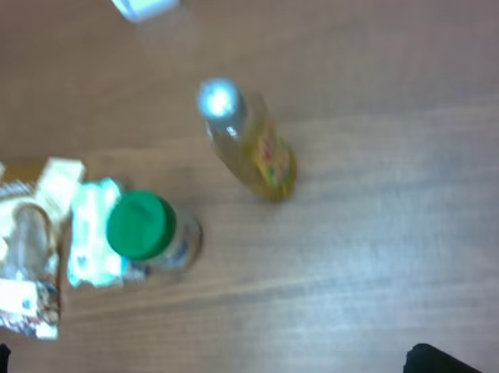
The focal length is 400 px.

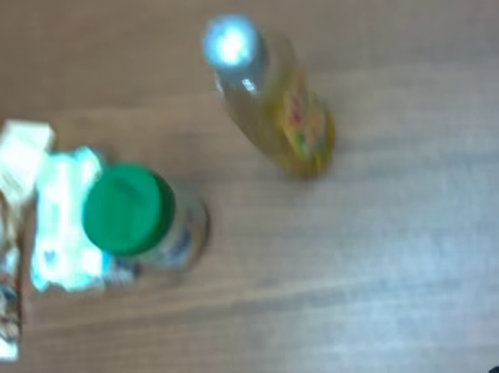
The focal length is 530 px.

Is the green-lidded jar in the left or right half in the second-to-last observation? left
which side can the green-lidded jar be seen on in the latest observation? left
